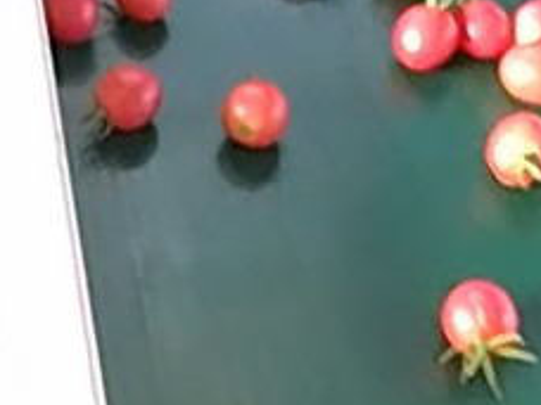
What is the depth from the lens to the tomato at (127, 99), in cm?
60.1
